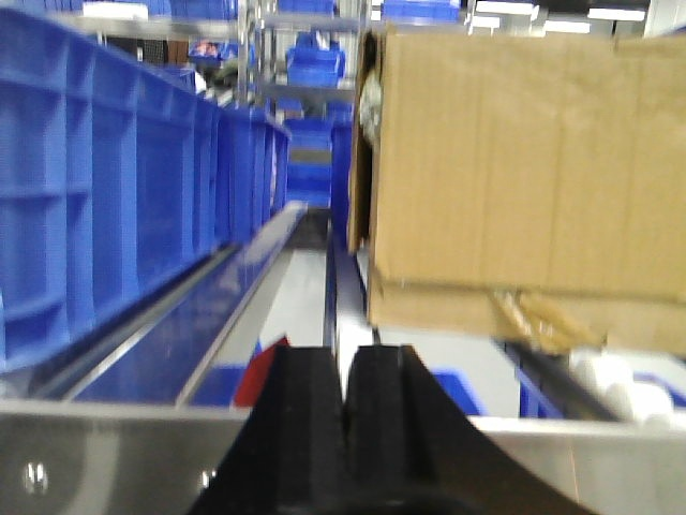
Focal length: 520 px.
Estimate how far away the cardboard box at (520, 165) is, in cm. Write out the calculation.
Actual span ≈ 18.2 cm
Edges: (515, 335), (525, 38)
Span in pixels = sqrt((525 - 515)^2 + (335 - 38)^2) = 297 px
Depth = focal length * actual span / span in pixels = 520 * 18.2 / 297 = 31.9 cm
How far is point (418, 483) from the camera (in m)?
0.071
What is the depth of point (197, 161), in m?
0.513
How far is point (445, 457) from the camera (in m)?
0.074
